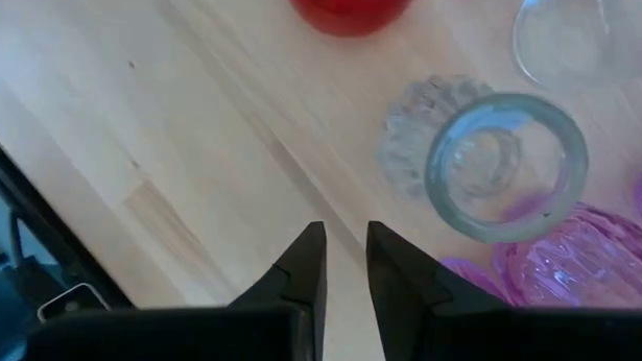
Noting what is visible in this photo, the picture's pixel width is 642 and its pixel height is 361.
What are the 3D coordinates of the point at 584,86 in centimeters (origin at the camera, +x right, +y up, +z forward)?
(13.8, 4.9, 17.7)

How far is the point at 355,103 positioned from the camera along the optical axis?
190 mm

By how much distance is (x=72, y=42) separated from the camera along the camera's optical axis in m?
0.252

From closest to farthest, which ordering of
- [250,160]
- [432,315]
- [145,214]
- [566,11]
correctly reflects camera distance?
[432,315] < [566,11] < [250,160] < [145,214]

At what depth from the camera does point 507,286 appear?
0.624 feet

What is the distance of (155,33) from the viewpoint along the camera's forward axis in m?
0.241

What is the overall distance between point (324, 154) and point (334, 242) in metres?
0.083

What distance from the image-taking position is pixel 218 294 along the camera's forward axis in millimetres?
280

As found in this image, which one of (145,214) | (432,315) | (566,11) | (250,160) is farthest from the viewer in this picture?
(145,214)

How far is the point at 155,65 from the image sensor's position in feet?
0.806

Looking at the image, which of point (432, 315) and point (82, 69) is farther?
point (82, 69)

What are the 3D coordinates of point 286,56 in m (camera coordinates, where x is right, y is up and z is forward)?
(-0.020, 0.070, 0.192)

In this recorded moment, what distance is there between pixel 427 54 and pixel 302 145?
8.4cm

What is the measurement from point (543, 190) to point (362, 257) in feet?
0.409

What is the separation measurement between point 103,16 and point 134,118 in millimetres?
75

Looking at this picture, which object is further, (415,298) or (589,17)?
(589,17)

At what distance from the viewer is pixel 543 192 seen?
0.185 metres

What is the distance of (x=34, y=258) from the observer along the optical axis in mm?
276

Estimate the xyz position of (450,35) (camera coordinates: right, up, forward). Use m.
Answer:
(0.068, 0.076, 0.177)

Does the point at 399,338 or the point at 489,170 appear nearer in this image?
the point at 399,338

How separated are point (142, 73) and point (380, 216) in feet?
0.661

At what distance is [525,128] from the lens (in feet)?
0.597

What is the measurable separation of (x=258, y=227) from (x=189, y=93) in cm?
11.2
